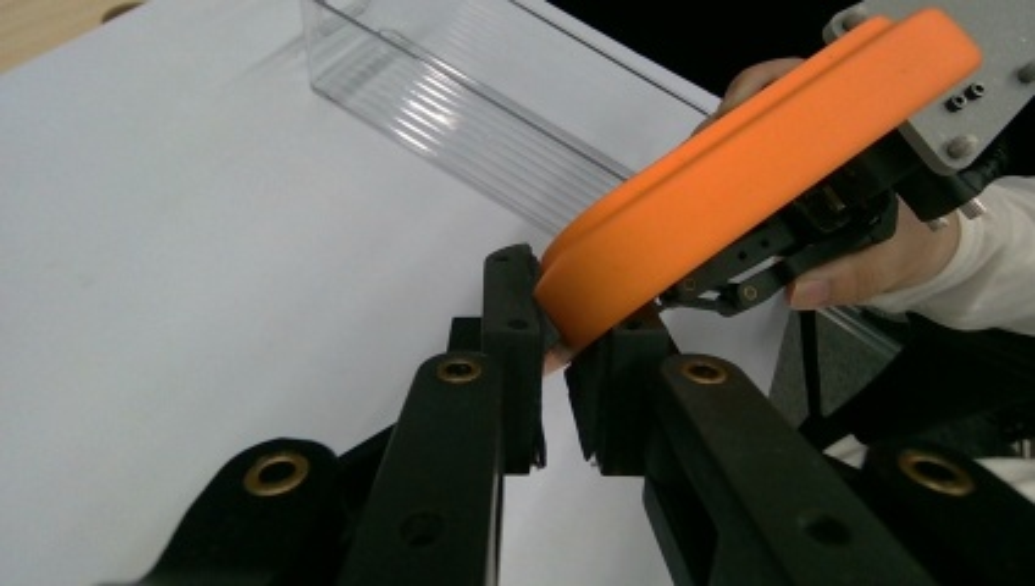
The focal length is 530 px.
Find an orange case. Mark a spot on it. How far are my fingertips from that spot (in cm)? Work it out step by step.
Where the fingertips would meet: pixel (562, 328), depth ≈ 11.4 cm
Orange case: pixel (731, 177), depth ≈ 8.6 cm
Ahead = object depth - fingertip depth = 8.6 - 11.4 = -2.8 cm
Right of the fingertips ≈ 2.5 cm
Down from the fingertips ≈ -2.6 cm
Distance = sqrt(ahead^2 + right^2 + down^2) = sqrt((-2.8)^2 + 2.5^2 + (-2.6)^2) = 4.6 cm
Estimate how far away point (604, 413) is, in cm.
8.9
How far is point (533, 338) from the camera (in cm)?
8.5
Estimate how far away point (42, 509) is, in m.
0.22
